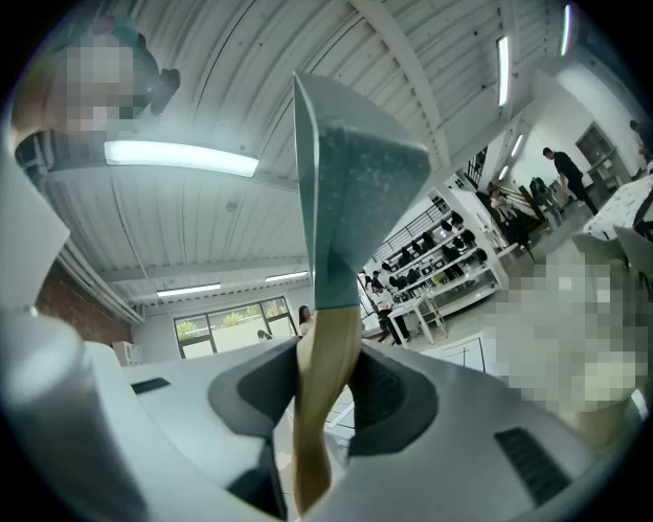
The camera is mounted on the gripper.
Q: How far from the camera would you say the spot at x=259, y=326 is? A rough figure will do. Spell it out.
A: fourteen feet
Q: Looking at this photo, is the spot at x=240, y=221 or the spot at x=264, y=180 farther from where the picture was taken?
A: the spot at x=240, y=221
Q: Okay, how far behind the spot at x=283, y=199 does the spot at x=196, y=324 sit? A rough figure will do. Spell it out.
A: four feet
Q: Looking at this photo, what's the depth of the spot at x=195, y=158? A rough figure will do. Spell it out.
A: three feet
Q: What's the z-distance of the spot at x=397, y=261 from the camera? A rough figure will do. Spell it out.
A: eleven feet
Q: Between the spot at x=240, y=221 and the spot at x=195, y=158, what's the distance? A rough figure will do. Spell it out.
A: four feet
